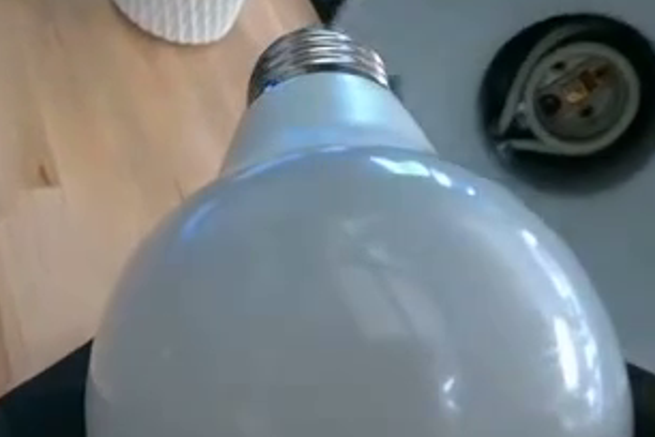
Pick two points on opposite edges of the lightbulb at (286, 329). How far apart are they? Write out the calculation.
Real size ~ 5.1 cm
Edges: (101, 329), (611, 329)
Size in the image = 611 - 101 = 510 px
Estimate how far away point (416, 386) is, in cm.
6.1
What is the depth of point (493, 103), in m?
0.237
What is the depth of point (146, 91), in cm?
57.1
